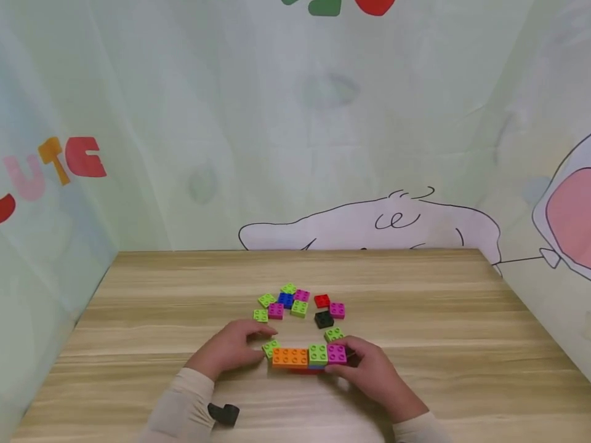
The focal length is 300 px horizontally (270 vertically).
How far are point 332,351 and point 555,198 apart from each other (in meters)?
0.534

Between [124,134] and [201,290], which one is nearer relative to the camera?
[124,134]

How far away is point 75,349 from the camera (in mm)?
543

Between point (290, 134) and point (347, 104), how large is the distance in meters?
0.124

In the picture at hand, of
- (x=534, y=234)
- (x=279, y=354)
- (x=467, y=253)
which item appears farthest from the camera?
(x=467, y=253)

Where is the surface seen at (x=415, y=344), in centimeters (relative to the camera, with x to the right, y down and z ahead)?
(23.9, 27.3, 61.7)

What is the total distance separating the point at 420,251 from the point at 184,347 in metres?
0.649

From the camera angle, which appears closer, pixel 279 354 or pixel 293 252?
pixel 279 354

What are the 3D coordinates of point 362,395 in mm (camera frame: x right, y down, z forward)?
(117, 340, 537)

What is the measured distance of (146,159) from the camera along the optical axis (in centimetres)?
61.7

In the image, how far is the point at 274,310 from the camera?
0.646m

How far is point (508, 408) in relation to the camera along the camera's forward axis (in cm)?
53.0

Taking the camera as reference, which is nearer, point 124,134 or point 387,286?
point 124,134

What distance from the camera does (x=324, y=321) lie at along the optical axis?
63.7 cm

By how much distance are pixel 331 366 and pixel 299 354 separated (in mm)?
58

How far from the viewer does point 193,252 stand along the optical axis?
30.84 inches

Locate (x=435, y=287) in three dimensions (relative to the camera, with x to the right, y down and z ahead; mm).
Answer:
(334, 177, 742)

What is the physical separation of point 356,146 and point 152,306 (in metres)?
0.580

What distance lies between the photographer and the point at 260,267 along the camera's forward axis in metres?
0.765

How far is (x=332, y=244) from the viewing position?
824mm

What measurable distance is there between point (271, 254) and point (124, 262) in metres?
0.370

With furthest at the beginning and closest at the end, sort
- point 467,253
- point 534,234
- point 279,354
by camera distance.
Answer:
point 467,253 → point 534,234 → point 279,354

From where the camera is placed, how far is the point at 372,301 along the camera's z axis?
69.3 centimetres
